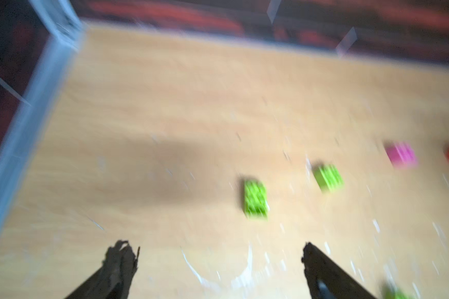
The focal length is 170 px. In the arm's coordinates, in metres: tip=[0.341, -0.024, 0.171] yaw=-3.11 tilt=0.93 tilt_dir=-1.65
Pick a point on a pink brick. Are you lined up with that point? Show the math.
Pink brick: pixel (399, 151)
Where the gripper would land if lowered vertically: (198, 249)
Gap right in the picture ≈ 0.380 m
Gap up in the picture ≈ 0.158 m
Picture right, in the arm's axes = (cos(yaw), sin(yaw)) = (cos(-3.11), sin(-3.11)) = (-1.000, -0.032)
Picture up, in the arm's axes = (-sin(yaw), cos(yaw)) = (0.032, -1.000)
Move = gap right · picture right + gap up · picture up = 0.380 · (-1.000, -0.032) + 0.158 · (0.032, -1.000) = (-0.375, -0.170) m
Goal = tip + move = (0.341, -0.024) + (-0.375, -0.170) = (-0.034, -0.194) m
Length of the move = √((-0.375)² + (-0.170)²) = 0.412 m
Lined up (within 0.02 m)? 0.412 ≥ 0.02, so no
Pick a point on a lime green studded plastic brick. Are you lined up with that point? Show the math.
Lime green studded plastic brick: pixel (255, 190)
Where the gripper would land if lowered vertically: (198, 249)
Gap right in the picture ≈ 0.085 m
Gap up in the picture ≈ 0.076 m
Picture right, in the arm's axes = (cos(yaw), sin(yaw)) = (cos(-3.11), sin(-3.11)) = (-1.000, -0.032)
Picture up, in the arm's axes = (-sin(yaw), cos(yaw)) = (0.032, -1.000)
Move = gap right · picture right + gap up · picture up = 0.085 · (-1.000, -0.032) + 0.076 · (0.032, -1.000) = (-0.083, -0.079) m
Goal = tip + move = (0.341, -0.024) + (-0.083, -0.079) = (0.258, -0.103) m
Length of the move = √((-0.083)² + (-0.079)²) = 0.115 m
Lined up (within 0.02 m)? 0.115 ≥ 0.02, so no
